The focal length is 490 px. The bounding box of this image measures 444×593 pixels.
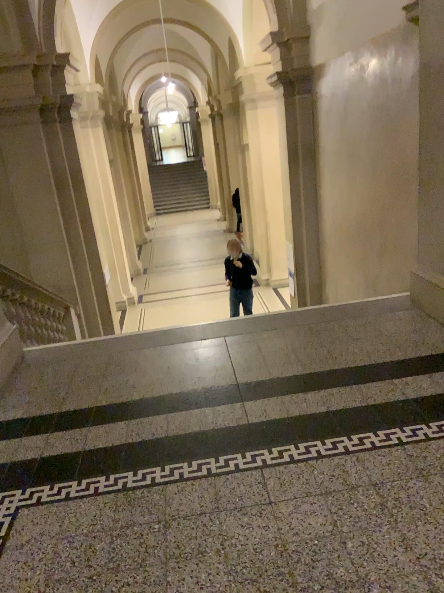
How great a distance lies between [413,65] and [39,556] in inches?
162

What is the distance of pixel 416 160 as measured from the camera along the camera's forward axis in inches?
139

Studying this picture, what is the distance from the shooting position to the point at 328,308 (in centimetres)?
369

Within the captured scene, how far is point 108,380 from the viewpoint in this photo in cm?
302

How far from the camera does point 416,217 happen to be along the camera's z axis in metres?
3.81

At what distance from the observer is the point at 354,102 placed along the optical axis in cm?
496

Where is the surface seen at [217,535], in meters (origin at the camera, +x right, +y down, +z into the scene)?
(-0.01, 0.87, 1.74)

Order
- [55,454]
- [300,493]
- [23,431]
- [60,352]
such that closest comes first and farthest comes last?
1. [300,493]
2. [55,454]
3. [23,431]
4. [60,352]

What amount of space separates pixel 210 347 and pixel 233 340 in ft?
0.57

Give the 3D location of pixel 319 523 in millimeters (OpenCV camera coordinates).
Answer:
(348, 826, 1741)

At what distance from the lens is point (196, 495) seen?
6.45 feet

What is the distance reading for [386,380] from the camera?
2.63 m

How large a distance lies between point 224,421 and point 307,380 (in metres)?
0.57

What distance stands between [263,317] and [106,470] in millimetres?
1780

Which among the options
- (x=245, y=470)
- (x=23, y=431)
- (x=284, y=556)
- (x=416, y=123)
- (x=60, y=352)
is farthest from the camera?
(x=416, y=123)

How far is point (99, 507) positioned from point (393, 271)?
342 cm

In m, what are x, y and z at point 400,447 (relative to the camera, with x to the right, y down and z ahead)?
(0.76, 0.66, 2.08)

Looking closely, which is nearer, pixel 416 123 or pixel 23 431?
pixel 23 431

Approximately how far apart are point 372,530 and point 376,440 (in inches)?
19.8

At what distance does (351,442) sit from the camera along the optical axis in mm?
2139

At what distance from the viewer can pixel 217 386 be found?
2.78 meters

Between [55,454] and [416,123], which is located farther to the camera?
[416,123]

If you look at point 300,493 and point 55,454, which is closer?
point 300,493
